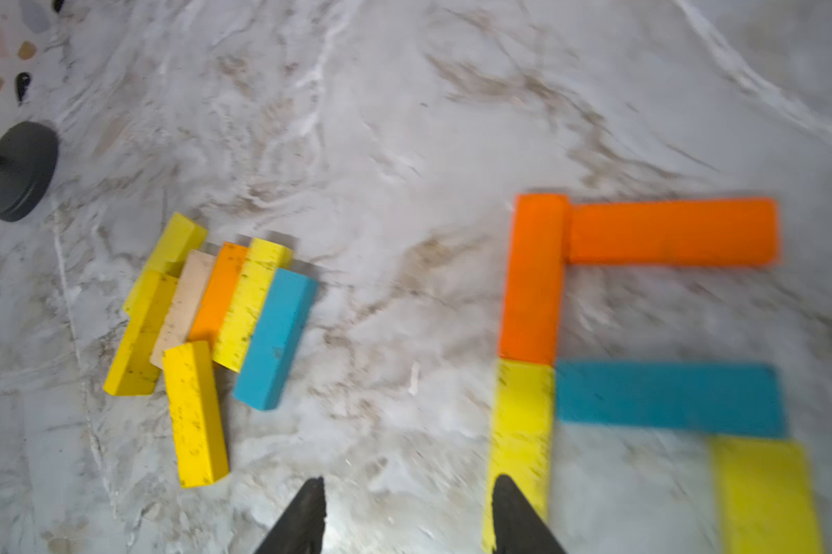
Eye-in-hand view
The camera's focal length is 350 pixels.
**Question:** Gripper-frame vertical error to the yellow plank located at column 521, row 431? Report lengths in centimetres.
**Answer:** The gripper's vertical error to the yellow plank located at column 521, row 431, expressed in its own frame, is 4.8 centimetres down.

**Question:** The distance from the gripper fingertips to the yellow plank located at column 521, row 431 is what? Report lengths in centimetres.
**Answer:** Around 10.1 centimetres to the yellow plank located at column 521, row 431.

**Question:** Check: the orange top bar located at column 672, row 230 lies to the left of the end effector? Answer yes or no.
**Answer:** No

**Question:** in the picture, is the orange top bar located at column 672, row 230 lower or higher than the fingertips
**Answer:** In the picture, the orange top bar located at column 672, row 230 appears higher than the fingertips.

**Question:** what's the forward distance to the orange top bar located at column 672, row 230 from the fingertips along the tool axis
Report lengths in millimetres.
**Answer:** 108 millimetres or so.

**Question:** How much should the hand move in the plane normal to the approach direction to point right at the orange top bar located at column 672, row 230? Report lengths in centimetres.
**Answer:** Aligning the claw with the orange top bar located at column 672, row 230 in the tool frame takes 13.0 centimetres to the right and 3.8 centimetres up.

